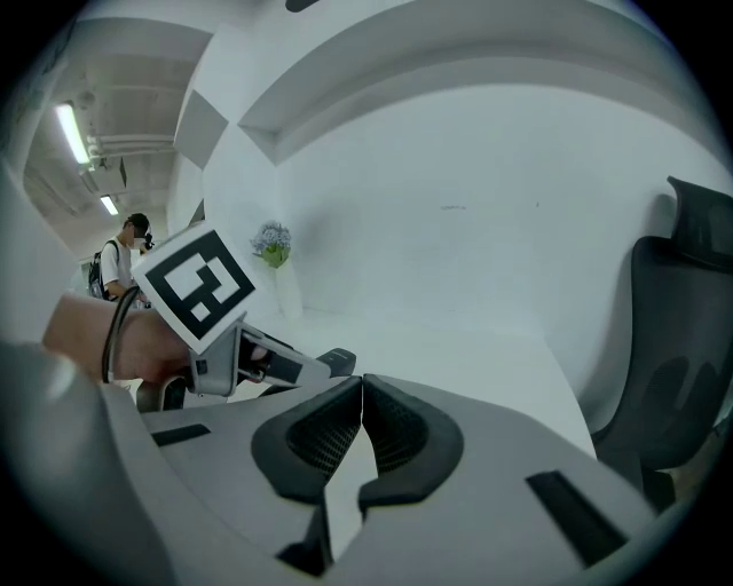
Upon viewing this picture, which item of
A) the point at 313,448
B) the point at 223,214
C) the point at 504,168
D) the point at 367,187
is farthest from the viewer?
the point at 223,214

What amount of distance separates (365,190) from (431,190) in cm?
16.3

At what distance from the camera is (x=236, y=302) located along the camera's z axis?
0.107 meters

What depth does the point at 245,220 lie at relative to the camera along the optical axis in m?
0.482

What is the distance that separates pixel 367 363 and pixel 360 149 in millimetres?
513

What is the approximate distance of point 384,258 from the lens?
43.3 cm

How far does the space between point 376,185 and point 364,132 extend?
0.518 ft

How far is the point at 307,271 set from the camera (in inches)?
22.98

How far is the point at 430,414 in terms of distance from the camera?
0.197 feet

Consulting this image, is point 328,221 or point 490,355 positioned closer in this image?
point 490,355

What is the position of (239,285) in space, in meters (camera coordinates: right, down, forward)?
(-0.092, -0.003, 0.110)

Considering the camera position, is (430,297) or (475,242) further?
(430,297)

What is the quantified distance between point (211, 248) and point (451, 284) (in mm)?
405

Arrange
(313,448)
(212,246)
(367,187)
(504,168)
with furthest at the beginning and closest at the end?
(367,187) > (504,168) > (212,246) > (313,448)

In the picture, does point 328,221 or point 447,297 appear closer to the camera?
point 447,297

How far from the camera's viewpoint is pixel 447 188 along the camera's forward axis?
1.038 ft

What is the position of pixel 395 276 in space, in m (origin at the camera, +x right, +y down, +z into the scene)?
(0.073, -0.034, 0.431)

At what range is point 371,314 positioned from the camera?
0.497m

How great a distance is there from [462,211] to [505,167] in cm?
13.1

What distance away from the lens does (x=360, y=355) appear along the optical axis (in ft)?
1.157

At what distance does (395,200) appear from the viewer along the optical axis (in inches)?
14.87

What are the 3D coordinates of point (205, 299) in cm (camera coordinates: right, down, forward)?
(-10.6, 0.6, 9.0)

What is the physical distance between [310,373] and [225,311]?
0.329 feet
